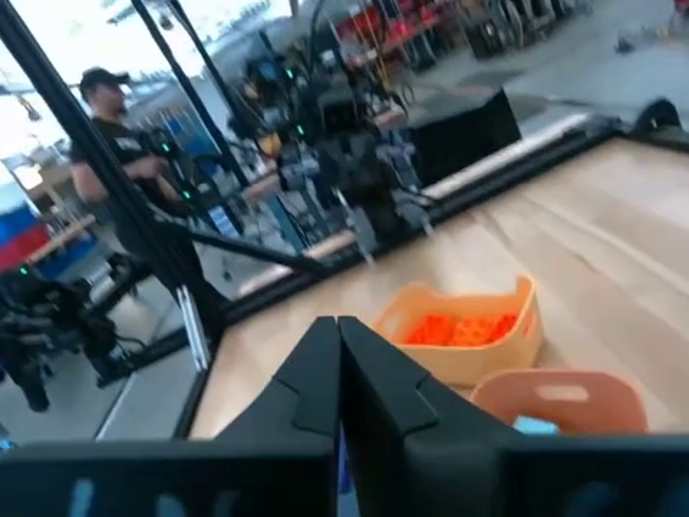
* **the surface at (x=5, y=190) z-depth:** 434 centimetres.
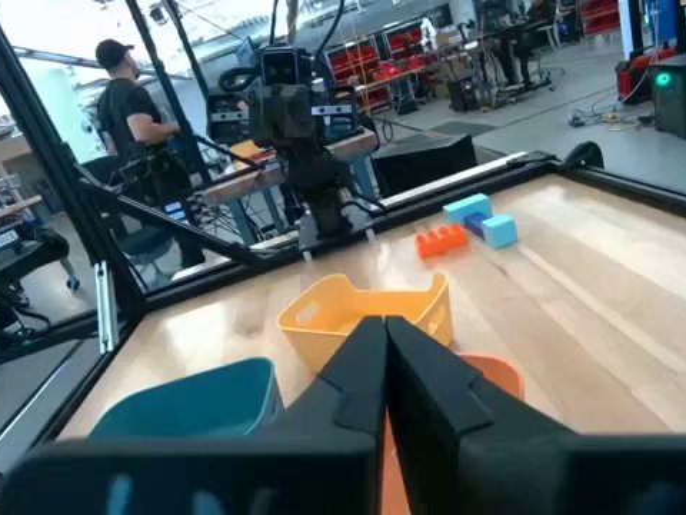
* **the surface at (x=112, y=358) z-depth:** 65 centimetres.
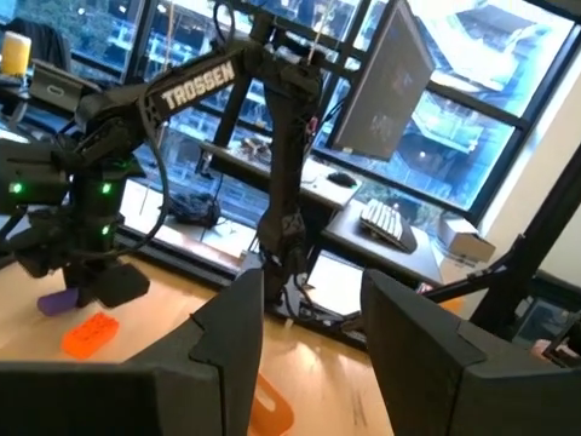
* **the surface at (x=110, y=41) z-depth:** 327 centimetres.
